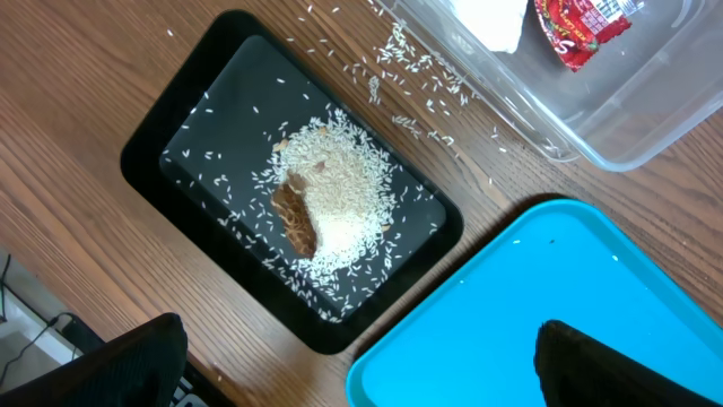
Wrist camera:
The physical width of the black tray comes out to 190 mm.
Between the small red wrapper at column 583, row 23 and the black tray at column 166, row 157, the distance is 380 mm.
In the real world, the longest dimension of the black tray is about 275 mm.
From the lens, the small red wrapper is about 278 mm away.
